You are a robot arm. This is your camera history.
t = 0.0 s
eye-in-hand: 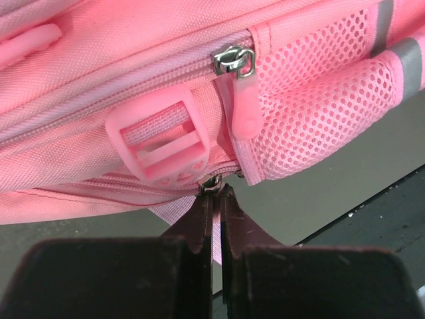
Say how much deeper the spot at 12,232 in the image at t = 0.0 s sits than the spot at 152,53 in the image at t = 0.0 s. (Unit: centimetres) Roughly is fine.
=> 7 cm.
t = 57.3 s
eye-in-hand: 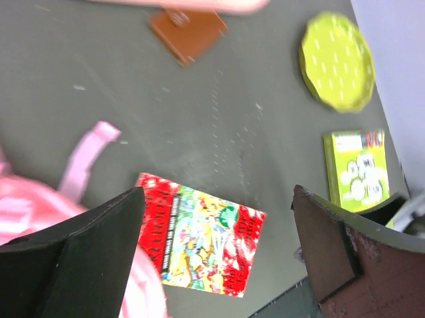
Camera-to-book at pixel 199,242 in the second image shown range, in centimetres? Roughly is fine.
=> 36 cm.
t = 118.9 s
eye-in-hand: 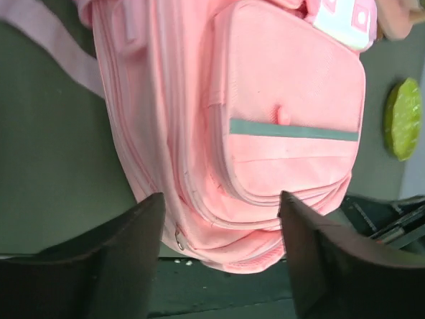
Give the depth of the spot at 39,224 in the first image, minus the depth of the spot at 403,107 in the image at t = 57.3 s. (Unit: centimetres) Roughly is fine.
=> -42 cm.
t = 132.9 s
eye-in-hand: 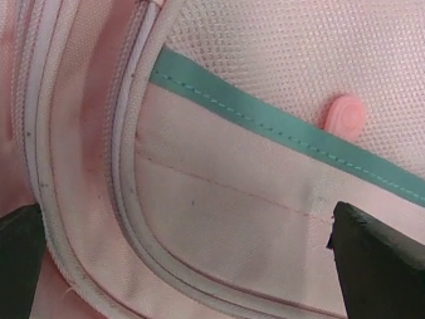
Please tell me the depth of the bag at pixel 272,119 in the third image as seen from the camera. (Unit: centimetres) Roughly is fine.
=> 22 cm.
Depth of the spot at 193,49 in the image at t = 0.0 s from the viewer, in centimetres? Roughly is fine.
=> 10 cm.
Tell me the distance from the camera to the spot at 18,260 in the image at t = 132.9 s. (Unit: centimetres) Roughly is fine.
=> 12 cm.
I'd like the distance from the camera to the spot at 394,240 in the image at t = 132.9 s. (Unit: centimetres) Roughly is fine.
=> 11 cm.
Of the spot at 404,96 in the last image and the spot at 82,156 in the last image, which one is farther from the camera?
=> The spot at 404,96 in the last image.
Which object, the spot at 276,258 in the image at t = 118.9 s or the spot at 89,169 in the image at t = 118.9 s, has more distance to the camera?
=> The spot at 276,258 in the image at t = 118.9 s.
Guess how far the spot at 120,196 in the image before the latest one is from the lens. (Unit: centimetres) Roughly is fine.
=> 27 cm.
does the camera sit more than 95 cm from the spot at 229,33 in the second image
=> No.
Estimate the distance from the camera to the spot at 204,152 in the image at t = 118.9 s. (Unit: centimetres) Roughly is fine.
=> 20 cm.
